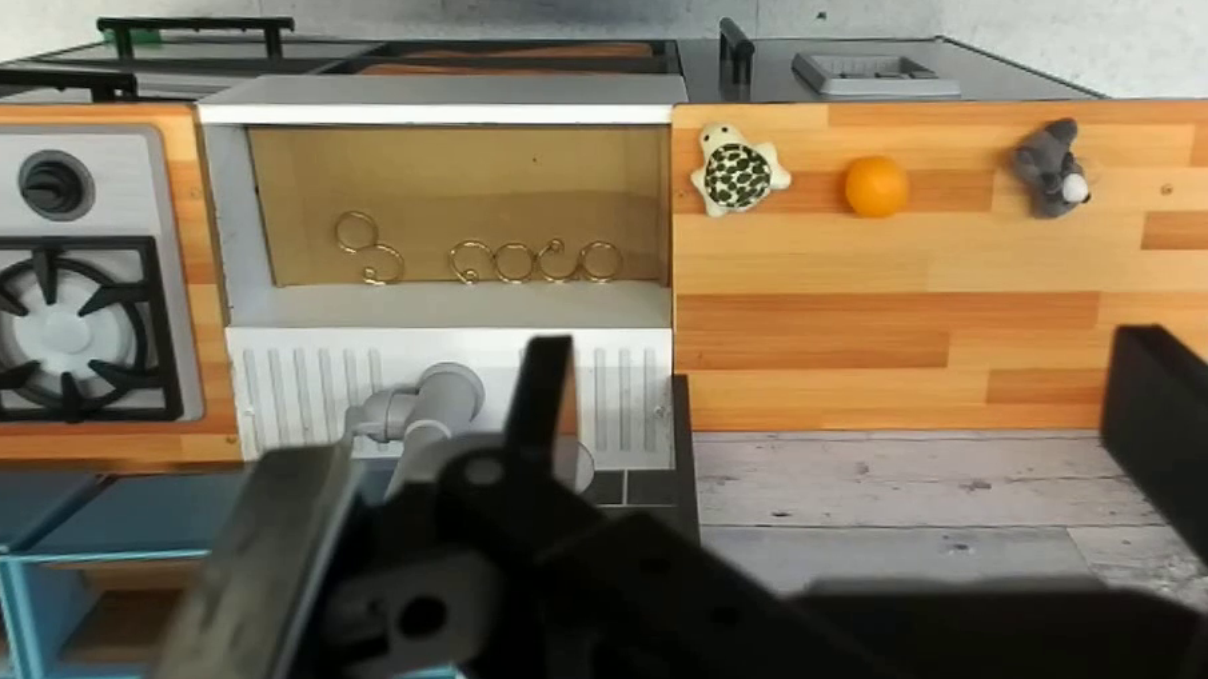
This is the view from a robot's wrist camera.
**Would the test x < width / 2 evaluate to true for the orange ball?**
No

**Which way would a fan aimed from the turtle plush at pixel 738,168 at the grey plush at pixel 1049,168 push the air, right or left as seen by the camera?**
Right

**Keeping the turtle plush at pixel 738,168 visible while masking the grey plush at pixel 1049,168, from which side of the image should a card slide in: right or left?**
Right

